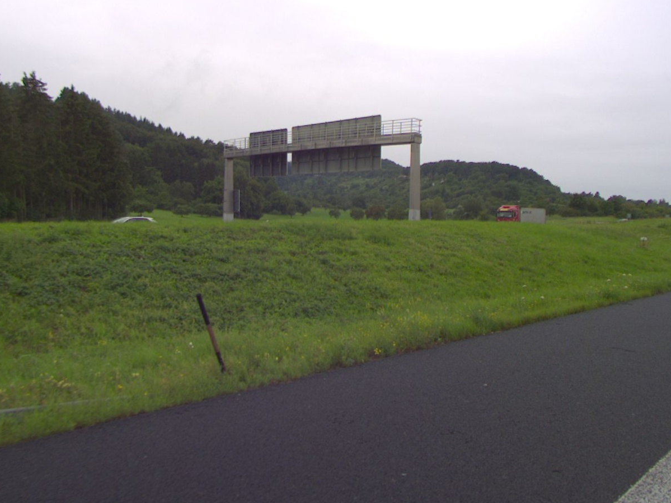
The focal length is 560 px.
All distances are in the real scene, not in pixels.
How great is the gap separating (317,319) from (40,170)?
7080 cm

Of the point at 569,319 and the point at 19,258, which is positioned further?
the point at 569,319

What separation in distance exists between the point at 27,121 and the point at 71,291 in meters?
73.1

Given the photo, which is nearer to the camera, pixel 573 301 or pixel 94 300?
pixel 94 300

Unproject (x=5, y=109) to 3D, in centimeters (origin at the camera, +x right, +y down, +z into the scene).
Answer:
(-3940, -1637, 6138)

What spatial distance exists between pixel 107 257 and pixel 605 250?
78.8 ft

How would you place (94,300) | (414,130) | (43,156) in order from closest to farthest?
(94,300)
(414,130)
(43,156)

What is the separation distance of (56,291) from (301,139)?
1573 inches

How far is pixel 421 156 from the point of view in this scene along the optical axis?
40.1 m

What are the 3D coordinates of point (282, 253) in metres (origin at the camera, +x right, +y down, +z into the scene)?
(-1.32, 0.05, 13.82)

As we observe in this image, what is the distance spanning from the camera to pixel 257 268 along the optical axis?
1235 cm

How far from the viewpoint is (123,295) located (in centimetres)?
918

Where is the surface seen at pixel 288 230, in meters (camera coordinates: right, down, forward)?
(-1.49, -0.63, 17.39)

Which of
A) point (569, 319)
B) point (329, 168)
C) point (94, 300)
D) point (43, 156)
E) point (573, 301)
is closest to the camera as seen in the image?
point (94, 300)

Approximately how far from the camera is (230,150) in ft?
167

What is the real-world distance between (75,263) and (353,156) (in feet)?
118

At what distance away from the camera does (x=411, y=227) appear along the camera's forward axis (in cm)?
2240

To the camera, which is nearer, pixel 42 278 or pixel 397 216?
pixel 42 278

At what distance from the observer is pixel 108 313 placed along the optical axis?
8.35 metres

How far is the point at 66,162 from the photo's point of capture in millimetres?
72127

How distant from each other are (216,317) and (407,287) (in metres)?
6.29

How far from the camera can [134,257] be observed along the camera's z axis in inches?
437

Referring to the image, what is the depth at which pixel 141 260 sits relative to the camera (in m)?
10.9
